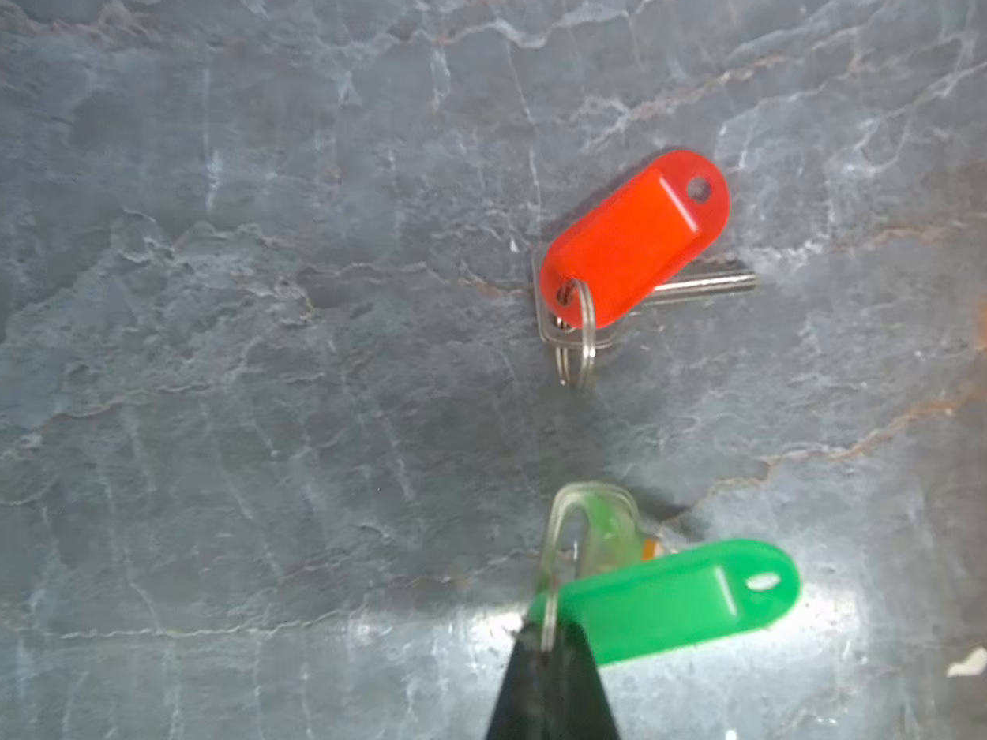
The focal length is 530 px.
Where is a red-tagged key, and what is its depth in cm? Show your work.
Pixel: (649, 229)
Opposite edges: (550, 309), (719, 171)
Size in pixels = sqrt((719 - 550)**2 + (309 - 171)**2) = 218 px
True size ~ 5.0 cm
Distance from the camera = focal length * true size / size in pixels = 530 * 5.0 / 218 = 12.2 cm
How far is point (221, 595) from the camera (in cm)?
12.4
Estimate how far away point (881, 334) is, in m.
0.129
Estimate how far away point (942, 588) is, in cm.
13.4
